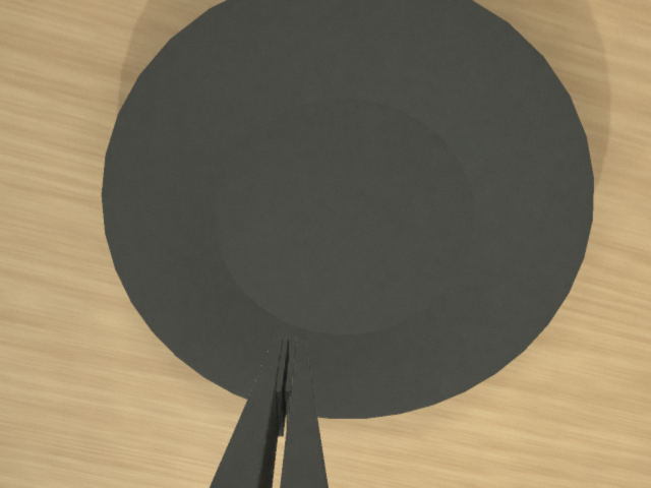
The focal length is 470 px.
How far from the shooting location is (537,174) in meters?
0.198

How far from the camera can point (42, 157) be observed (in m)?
0.217

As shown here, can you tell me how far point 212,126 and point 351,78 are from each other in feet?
0.200

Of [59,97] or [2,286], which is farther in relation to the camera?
[2,286]

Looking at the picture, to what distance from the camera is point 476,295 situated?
9.14 inches

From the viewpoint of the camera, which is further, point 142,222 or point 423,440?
point 423,440

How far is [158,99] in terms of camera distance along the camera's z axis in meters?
0.186

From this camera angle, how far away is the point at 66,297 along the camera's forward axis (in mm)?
251

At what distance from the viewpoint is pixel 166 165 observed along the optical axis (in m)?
0.203

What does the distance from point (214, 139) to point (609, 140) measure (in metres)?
0.170

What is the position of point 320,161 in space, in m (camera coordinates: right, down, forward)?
(-0.002, -0.037, 0.209)

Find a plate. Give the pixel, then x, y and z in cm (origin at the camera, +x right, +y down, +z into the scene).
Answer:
(349,196), at (1.1, -2.2, 21.6)

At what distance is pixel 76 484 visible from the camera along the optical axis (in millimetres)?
321

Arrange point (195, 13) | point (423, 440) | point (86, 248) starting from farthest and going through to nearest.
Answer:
point (423, 440) → point (86, 248) → point (195, 13)

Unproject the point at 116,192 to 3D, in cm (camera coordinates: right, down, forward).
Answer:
(-9.0, -2.2, 20.4)

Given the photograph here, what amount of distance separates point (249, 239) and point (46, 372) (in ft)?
0.511

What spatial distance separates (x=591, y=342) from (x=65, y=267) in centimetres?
27.9

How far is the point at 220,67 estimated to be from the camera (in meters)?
0.183
